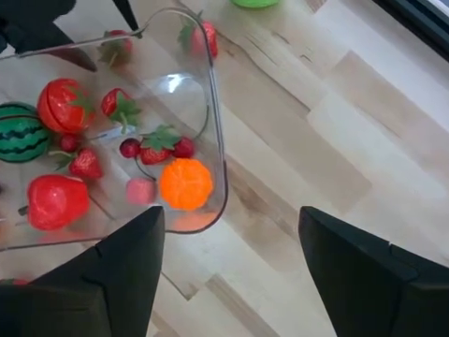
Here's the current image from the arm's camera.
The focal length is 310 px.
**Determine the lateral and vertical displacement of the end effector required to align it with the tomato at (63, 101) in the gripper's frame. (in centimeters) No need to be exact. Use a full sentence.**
Lining up the fingers on the tomato at (63, 101) means moving them 15cm to the left and 1cm up.

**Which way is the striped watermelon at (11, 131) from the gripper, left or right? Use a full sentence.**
Relative to the gripper, the striped watermelon at (11, 131) is on the left.

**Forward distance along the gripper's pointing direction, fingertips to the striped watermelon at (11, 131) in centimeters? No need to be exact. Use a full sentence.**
The axial distance from the jaws to the striped watermelon at (11, 131) is 19cm.

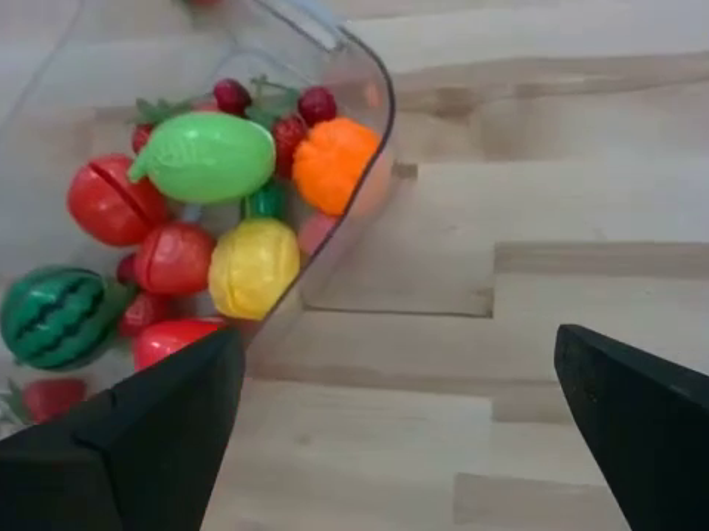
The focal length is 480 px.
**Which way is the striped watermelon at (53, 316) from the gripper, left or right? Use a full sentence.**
Relative to the gripper, the striped watermelon at (53, 316) is on the left.

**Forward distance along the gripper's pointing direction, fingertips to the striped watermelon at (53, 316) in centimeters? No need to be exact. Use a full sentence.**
The axial distance from the jaws to the striped watermelon at (53, 316) is 14cm.

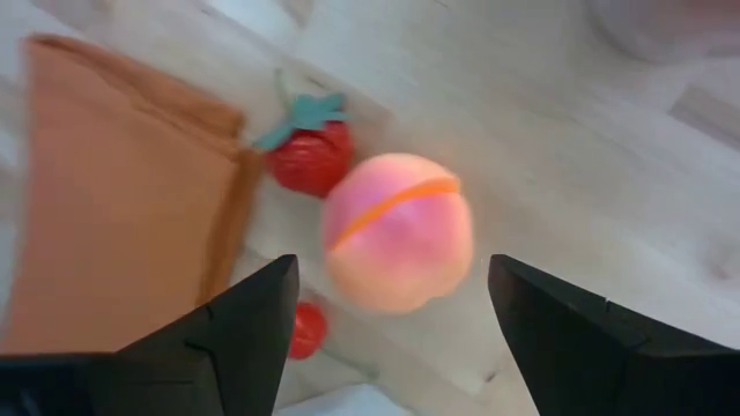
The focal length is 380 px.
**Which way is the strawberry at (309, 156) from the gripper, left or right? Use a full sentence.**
Relative to the gripper, the strawberry at (309, 156) is on the left.

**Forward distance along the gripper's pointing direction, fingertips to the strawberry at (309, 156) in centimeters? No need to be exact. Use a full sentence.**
The axial distance from the jaws to the strawberry at (309, 156) is 3cm.

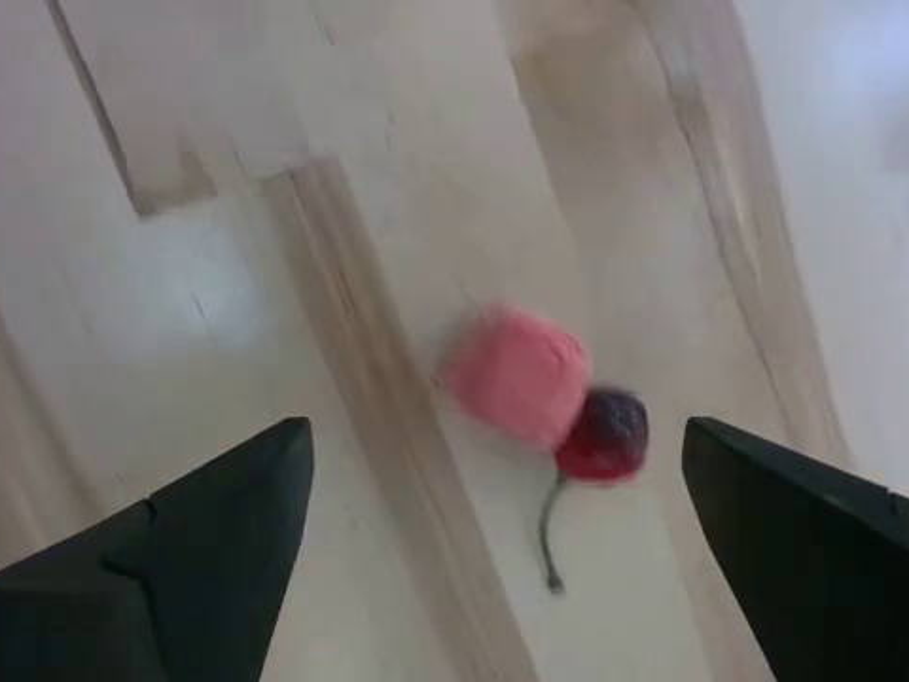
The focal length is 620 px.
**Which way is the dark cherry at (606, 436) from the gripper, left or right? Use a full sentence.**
Relative to the gripper, the dark cherry at (606, 436) is on the right.

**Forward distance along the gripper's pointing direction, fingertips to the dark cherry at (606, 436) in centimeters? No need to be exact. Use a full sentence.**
The axial distance from the jaws to the dark cherry at (606, 436) is 2cm.

